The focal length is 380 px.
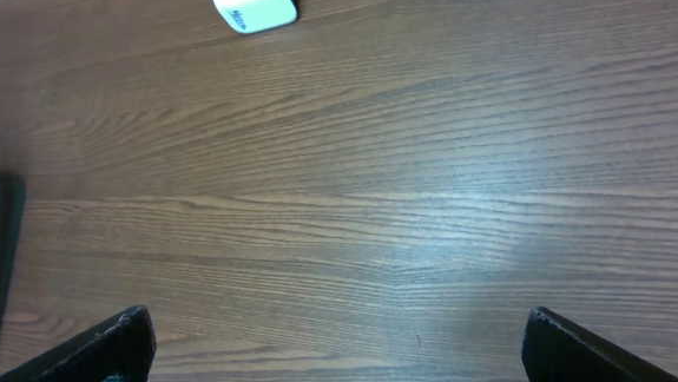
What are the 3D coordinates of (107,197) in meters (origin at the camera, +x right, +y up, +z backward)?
(-0.320, -0.009, -0.525)

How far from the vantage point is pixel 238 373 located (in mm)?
421

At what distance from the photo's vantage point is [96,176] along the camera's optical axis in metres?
0.539

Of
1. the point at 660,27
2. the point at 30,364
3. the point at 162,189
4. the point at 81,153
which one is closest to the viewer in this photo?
the point at 30,364

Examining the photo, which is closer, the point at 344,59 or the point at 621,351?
the point at 621,351

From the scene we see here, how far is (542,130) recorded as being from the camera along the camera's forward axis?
14.09 inches

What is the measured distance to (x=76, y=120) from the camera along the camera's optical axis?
22.50 inches

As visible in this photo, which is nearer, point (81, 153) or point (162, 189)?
point (162, 189)

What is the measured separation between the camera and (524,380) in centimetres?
33.2

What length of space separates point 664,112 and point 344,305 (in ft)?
1.110

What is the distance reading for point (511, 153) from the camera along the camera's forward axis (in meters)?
0.364

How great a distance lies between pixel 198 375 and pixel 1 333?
35.2 cm

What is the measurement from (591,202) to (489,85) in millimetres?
143

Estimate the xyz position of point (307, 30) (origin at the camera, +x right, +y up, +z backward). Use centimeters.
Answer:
(-3.9, 19.6, -46.1)

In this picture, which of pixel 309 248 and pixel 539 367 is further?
pixel 309 248

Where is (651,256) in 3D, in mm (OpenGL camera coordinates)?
(259, -54, -316)

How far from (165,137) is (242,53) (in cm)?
15.1

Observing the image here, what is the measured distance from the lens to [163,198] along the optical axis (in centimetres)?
49.2

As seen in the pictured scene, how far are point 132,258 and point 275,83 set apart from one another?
293mm

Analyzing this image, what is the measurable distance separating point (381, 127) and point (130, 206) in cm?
35.2

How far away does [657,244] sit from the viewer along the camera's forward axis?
0.316 m

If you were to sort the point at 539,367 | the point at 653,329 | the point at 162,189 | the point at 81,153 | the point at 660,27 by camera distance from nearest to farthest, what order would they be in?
the point at 539,367
the point at 653,329
the point at 660,27
the point at 162,189
the point at 81,153

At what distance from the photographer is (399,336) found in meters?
0.372
